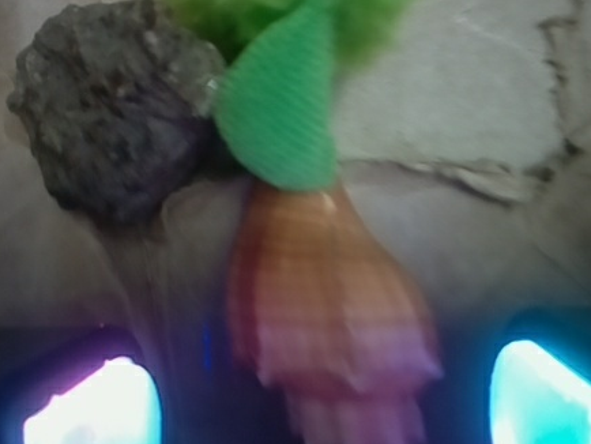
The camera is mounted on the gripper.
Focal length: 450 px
How far back from the lens is the surface at (307, 384) (cm)? Just the number. -> 6.4
Is the surface at (490, 59) less than 5 cm out from the lens? Write 1 for yes and 0 for no. -> 0
Next, the distance between the surface at (368, 102) and the surface at (104, 209). (in cm) Just the number. -> 4.9
Tell me the distance between the surface at (249, 352) and the surface at (307, 384). (in cm) Just the number. -> 1.0
From the camera, how far is the surface at (104, 209) (cm)? Just the number. -> 6.9
